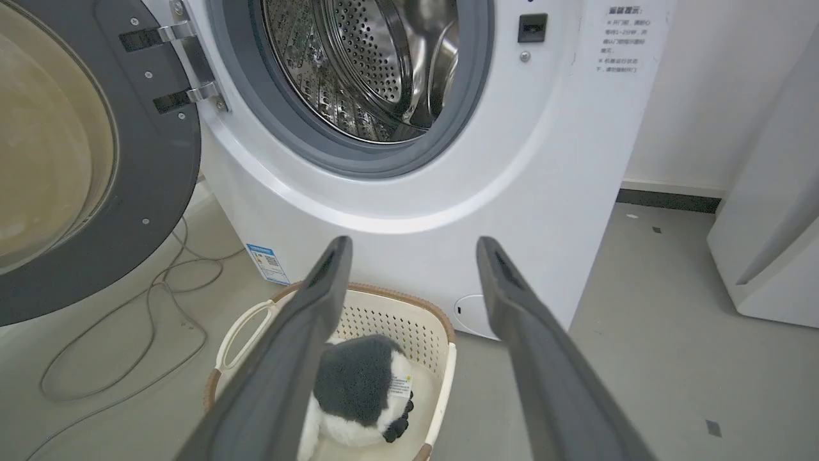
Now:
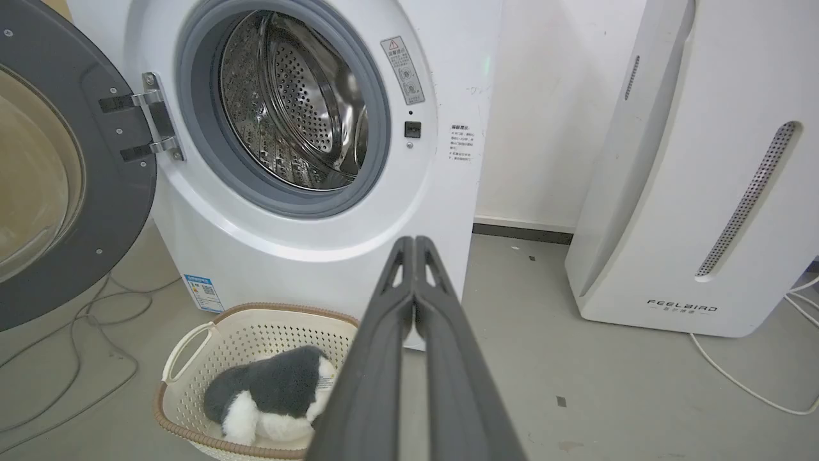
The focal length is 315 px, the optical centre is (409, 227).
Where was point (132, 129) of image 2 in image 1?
[164, 72]
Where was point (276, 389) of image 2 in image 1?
[341, 389]
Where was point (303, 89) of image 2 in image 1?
[366, 25]
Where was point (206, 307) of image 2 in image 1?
[272, 278]
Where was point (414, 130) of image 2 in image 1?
[535, 30]
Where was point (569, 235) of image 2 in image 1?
[712, 201]
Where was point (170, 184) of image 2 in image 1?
[217, 141]
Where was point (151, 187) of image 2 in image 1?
[196, 145]
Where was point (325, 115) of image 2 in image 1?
[392, 57]
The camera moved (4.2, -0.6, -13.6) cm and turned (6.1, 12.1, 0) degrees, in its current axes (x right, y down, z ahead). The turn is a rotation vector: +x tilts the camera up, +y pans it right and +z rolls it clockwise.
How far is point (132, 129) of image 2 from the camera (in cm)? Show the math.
Same point in image 1: (164, 72)
Lens distortion: too large to triangulate
Estimated depth ≈ 45.8 cm
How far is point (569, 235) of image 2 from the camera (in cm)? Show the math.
Same point in image 1: (712, 201)
Lens distortion: too large to triangulate
Estimated depth ≈ 100.8 cm
